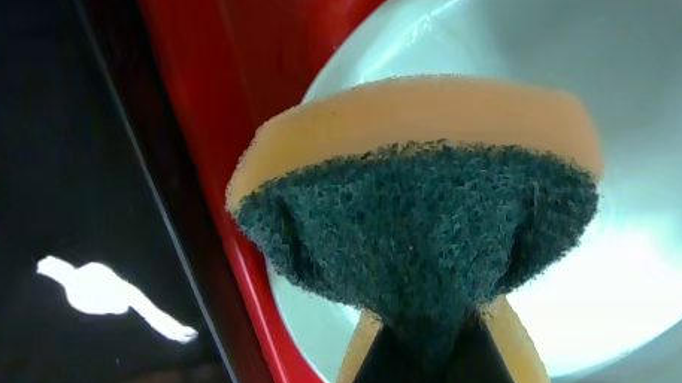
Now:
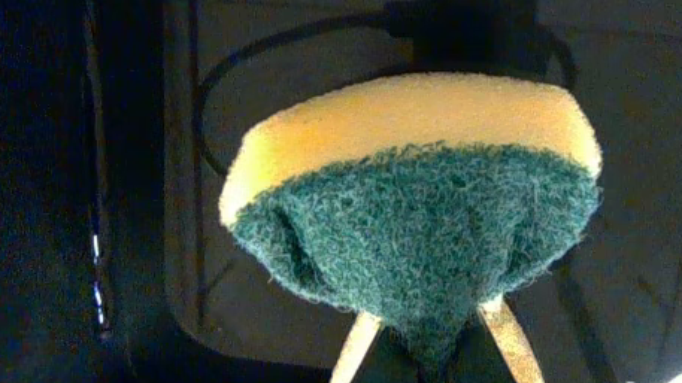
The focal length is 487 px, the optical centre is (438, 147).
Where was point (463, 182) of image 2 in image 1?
moved
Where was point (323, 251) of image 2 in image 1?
moved
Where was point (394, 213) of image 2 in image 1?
moved
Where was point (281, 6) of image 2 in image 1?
out of view
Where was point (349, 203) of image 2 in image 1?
moved
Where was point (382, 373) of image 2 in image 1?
on the gripper
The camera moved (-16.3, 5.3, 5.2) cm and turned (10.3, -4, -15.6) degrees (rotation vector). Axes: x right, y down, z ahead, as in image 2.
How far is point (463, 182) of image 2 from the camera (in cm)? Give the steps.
Same point in image 1: it moved, so can't triangulate
Depth ≈ 7.0 cm
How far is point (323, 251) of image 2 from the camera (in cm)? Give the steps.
Same point in image 1: it moved, so can't triangulate
Depth ≈ 7.4 cm
